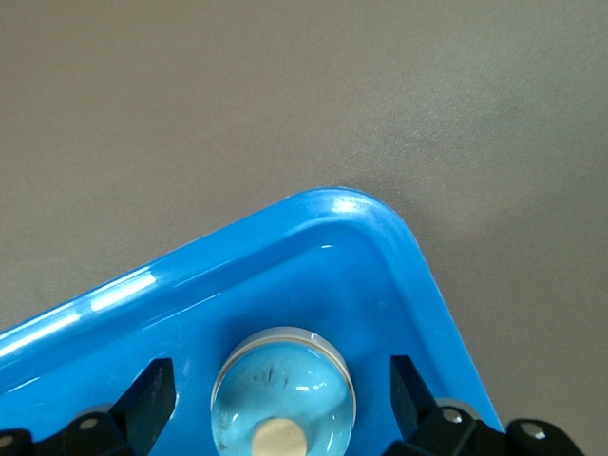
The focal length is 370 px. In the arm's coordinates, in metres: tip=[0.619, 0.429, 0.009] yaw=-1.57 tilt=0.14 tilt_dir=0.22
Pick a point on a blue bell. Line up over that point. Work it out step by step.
Blue bell: at (283, 389)
Where the gripper would land: (282, 363)
Gap right in the picture: about 0.003 m
Gap up in the picture: about -0.001 m
Picture right, in the arm's axes = (cos(yaw), sin(yaw)) = (cos(-1.57), sin(-1.57)) = (0.001, -1.000)
Picture up, in the arm's axes = (-sin(yaw), cos(yaw)) = (1.000, 0.001)
Move = gap right * picture right + gap up * picture up = 0.003 * (0.001, -1.000) + (-0.001) * (1.000, 0.001) = (-0.001, -0.003) m
New position = tip + move = (0.619, 0.429) + (-0.001, -0.003) = (0.618, 0.426) m
Distance to move = sqrt((-0.001)^2 + (-0.003)^2) = 0.003 m
Already lined up (within 0.02 m)? 0.003 < 0.02, so yes
